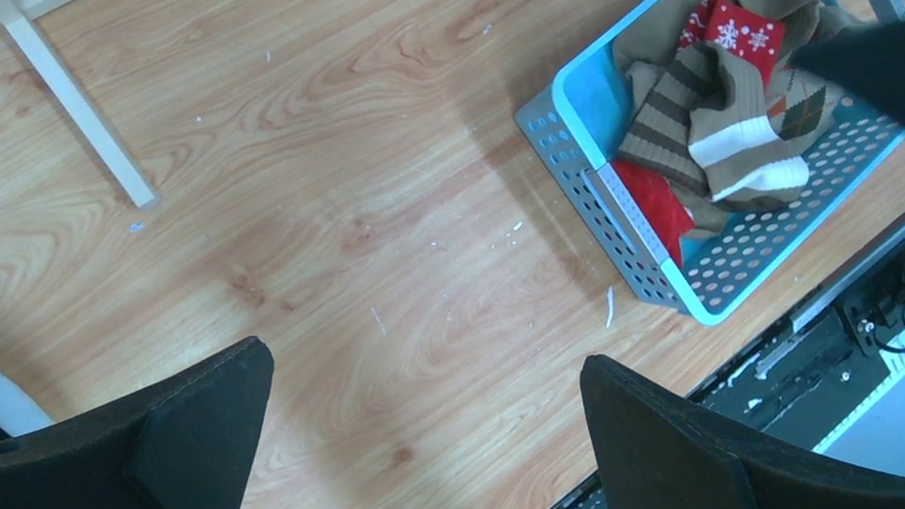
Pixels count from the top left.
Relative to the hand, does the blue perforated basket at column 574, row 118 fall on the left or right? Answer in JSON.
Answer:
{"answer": "right"}
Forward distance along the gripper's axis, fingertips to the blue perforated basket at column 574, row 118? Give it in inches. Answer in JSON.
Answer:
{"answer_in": 8.9}
